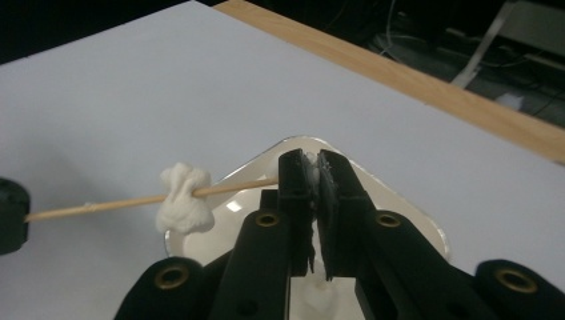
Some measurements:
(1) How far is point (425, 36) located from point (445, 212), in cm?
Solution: Roughly 160.9 centimetres.
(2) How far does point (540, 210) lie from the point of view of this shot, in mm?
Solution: Roughly 238 millimetres.
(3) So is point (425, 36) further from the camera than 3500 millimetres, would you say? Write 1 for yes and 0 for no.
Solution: 0
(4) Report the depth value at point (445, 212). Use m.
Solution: Roughly 0.232 metres.
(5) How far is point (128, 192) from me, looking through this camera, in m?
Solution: Roughly 0.230 metres.
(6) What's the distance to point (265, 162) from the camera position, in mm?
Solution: Roughly 239 millimetres.
